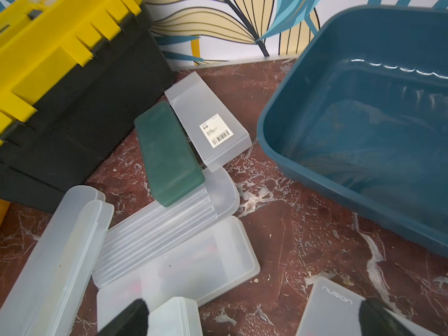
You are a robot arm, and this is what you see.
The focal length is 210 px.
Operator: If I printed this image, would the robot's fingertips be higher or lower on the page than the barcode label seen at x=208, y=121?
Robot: lower
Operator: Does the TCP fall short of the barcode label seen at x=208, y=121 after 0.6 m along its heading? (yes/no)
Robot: no
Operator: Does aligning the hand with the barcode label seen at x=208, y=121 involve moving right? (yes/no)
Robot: no
